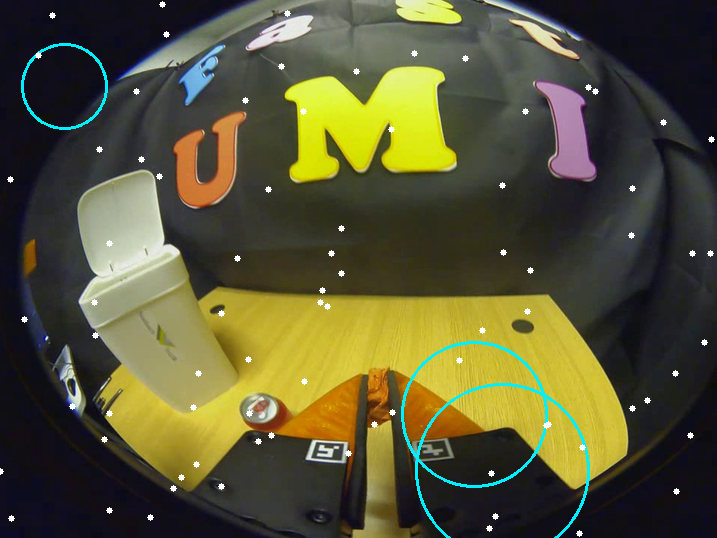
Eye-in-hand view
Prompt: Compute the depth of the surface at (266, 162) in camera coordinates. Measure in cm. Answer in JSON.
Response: {"value_cm": 50.9}

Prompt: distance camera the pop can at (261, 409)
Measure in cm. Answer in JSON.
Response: {"value_cm": 22.1}

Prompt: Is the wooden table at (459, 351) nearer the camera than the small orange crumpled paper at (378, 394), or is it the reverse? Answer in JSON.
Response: {"value": "small orange crumpled paper"}

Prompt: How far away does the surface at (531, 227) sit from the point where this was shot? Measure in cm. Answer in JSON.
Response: {"value_cm": 44.4}

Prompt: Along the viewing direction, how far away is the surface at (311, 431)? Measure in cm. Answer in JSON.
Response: {"value_cm": 7.2}

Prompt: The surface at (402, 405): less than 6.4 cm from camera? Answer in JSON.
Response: {"value": false}

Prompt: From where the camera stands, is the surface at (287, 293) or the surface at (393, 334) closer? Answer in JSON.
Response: {"value": "surface at (393, 334)"}

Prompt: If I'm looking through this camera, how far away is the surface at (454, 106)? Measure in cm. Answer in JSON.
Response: {"value_cm": 35.7}

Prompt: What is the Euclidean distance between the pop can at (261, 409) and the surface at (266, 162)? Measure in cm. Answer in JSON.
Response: {"value_cm": 57.2}

